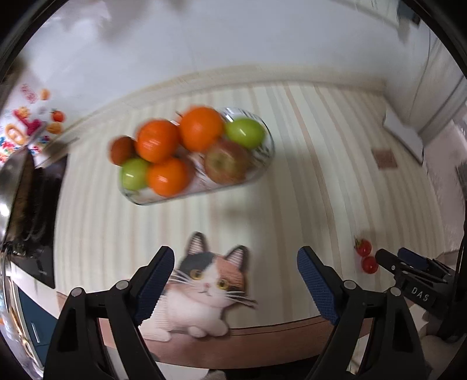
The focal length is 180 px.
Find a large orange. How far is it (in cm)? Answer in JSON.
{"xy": [158, 140], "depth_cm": 21.6}
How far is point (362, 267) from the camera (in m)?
0.216
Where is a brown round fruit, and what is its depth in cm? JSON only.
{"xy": [122, 147], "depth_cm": 24.6}
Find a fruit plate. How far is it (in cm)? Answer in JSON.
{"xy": [263, 155], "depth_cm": 27.3}
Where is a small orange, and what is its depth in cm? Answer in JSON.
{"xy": [167, 177], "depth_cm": 23.7}
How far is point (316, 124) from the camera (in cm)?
31.1
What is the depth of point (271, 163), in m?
0.290
